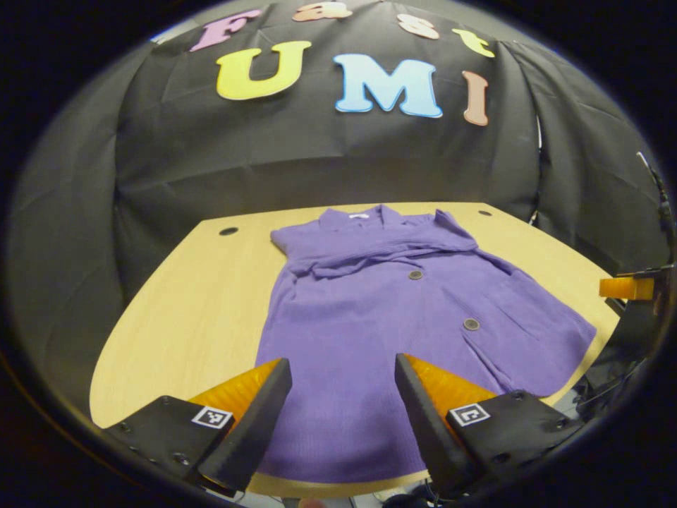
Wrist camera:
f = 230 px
Operator: How far is the spot at (527, 206) from where the picture was taken?
A: 143.4 centimeters B: 80.4 centimeters
Robot: B: 80.4 centimeters
Operator: Could you estimate how far the spot at (513, 248) is from the camera?
A: 99.5 centimeters B: 67.3 centimeters C: 45.5 centimeters D: 147.2 centimeters
Robot: C: 45.5 centimeters
Operator: The spot at (261, 213) or the spot at (260, 229), farther from camera?
A: the spot at (261, 213) B: the spot at (260, 229)
Robot: A: the spot at (261, 213)
